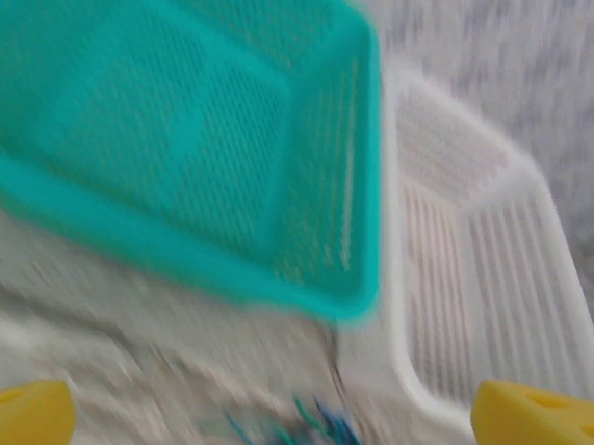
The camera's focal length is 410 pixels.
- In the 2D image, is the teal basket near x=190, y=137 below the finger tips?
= no
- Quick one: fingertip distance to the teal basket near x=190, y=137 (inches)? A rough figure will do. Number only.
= 12
